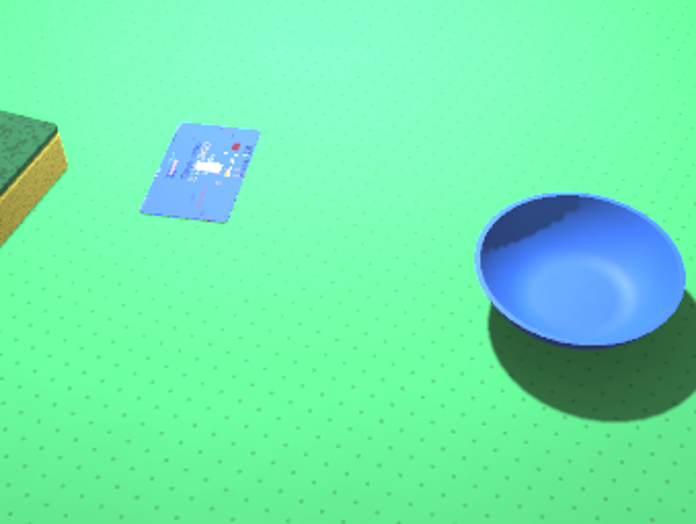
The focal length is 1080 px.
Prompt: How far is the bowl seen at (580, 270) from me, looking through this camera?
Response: Around 60.4cm.

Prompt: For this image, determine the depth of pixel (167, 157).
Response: Around 68.3cm.

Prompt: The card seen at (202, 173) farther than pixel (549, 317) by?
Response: Around 9.1cm.

